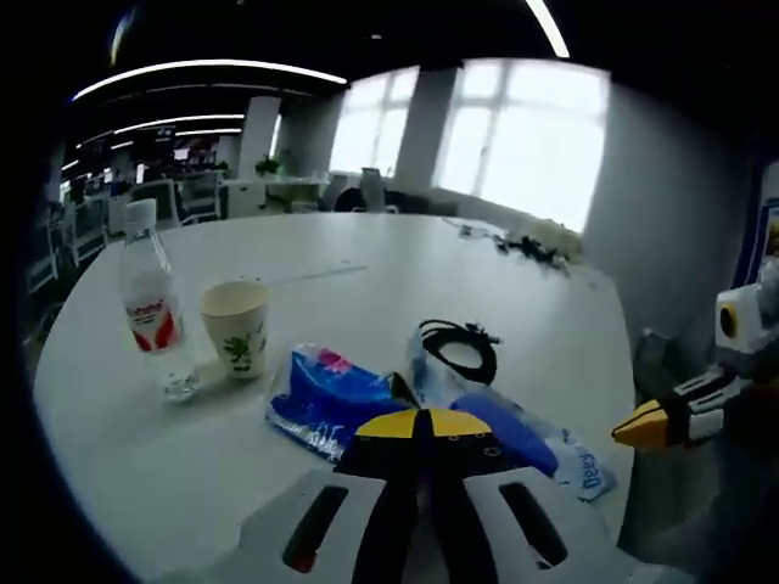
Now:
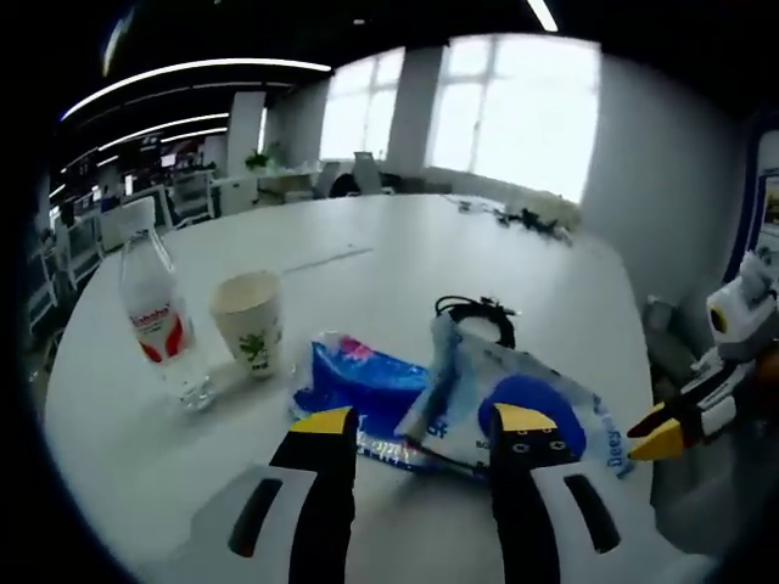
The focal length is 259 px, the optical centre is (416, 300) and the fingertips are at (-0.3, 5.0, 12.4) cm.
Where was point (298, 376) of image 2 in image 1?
[277, 383]
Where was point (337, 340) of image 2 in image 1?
[316, 352]
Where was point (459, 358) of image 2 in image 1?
[424, 379]
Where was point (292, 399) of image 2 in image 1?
[269, 404]
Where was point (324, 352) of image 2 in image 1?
[303, 362]
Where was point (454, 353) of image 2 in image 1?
[420, 374]
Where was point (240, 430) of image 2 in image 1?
[217, 425]
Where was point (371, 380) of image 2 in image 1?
[348, 393]
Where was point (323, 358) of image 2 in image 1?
[301, 368]
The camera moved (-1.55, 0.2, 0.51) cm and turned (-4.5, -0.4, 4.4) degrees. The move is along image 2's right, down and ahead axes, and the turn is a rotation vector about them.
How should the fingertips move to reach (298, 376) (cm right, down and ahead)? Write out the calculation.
In image 1: (277, 383)
Lens distortion: too large to triangulate
Depth ≈ 20.0 cm
Right of the camera ≈ -10.1 cm
Down from the camera ≈ 6.6 cm
Offset = (right, down, depth) - fingertips = (-10.1, 6.6, 20.0) - (-0.3, 5.0, 12.4) = (-9.8, 1.6, 7.6) cm
Is that point where the fingertips would close? no
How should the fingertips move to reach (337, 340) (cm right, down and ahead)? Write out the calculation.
In image 1: (316, 352)
Lens distortion: too large to triangulate
Depth ≈ 23.4 cm
Right of the camera ≈ -7.4 cm
Down from the camera ≈ 3.7 cm
Offset = (right, down, depth) - fingertips = (-7.4, 3.7, 23.4) - (-0.3, 5.0, 12.4) = (-7.1, -1.3, 11.0) cm
Is that point where the fingertips would close? no
